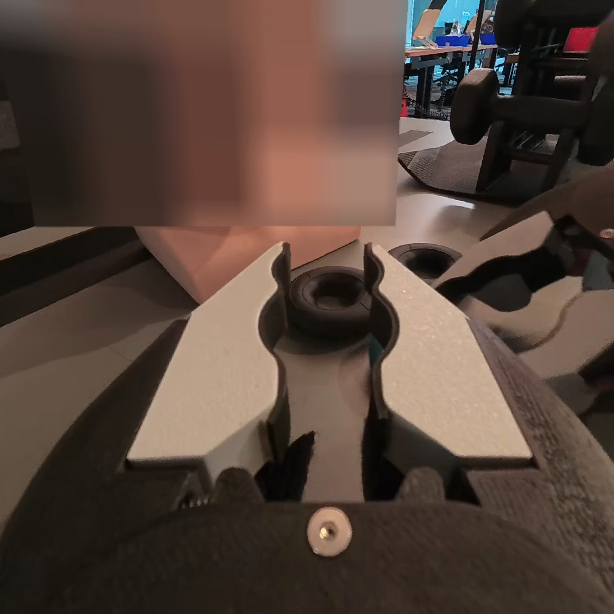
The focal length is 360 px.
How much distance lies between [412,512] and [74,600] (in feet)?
0.14

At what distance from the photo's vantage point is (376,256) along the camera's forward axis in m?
0.12

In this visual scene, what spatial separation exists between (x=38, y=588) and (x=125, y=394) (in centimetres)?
3.2

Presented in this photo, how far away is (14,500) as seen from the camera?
0.18 m

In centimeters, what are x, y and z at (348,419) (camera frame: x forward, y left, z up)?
(19.8, -2.4, -6.0)

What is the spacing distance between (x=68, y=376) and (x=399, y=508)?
247 mm

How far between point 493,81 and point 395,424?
1.508 ft

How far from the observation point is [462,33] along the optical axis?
3.70 metres

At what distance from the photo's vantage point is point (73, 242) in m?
0.39

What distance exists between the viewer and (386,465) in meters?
0.18

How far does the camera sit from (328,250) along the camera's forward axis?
1.090ft

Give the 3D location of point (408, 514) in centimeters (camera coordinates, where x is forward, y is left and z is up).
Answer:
(5.3, -1.5, -3.0)

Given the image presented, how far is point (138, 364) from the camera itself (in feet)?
0.28

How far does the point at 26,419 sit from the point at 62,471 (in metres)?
0.19

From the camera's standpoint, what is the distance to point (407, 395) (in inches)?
2.94

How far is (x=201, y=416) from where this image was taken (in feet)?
0.24

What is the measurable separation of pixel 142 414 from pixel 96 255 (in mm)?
347

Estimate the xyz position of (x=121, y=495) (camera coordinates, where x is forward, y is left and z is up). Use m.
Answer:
(0.062, 0.029, -0.029)
